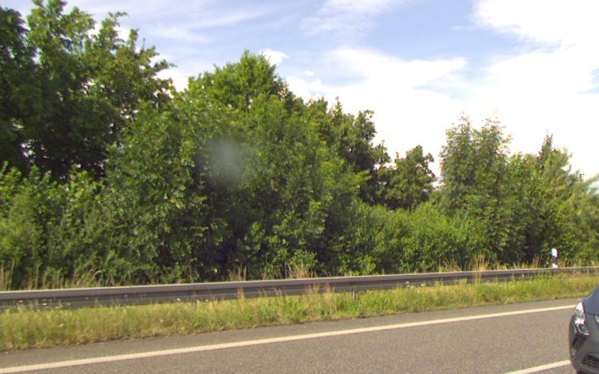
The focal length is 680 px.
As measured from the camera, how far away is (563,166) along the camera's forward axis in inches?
1196

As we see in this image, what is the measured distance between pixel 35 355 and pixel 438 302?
364 inches

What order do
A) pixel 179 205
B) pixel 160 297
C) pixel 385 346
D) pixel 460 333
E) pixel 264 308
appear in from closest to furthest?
pixel 385 346
pixel 460 333
pixel 160 297
pixel 264 308
pixel 179 205

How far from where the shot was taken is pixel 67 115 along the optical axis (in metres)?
19.3

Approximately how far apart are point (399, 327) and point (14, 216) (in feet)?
25.6

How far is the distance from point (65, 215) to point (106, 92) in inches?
325

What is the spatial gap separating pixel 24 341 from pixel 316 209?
9593 mm

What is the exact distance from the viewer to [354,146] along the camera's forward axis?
28994 mm

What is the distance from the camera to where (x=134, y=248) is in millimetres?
15135

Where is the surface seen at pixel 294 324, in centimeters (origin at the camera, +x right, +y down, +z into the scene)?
(-10, 235, 1187)

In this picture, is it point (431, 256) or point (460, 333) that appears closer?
point (460, 333)

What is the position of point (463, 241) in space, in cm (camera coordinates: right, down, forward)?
(514, 164, 2112)

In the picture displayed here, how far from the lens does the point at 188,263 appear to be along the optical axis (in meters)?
15.4

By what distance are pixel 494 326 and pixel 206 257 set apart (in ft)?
22.1

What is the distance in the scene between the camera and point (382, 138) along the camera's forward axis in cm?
3132

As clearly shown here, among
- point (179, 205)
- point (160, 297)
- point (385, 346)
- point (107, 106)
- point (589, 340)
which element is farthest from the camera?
point (107, 106)

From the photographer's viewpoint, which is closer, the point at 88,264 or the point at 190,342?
the point at 190,342

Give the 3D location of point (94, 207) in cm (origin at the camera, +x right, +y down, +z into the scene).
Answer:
(-448, 45, 1487)

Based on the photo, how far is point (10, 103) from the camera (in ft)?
55.1

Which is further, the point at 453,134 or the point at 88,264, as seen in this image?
the point at 453,134

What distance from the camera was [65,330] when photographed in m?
9.68

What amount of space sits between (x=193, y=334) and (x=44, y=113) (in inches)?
424

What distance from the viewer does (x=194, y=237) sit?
15002 mm
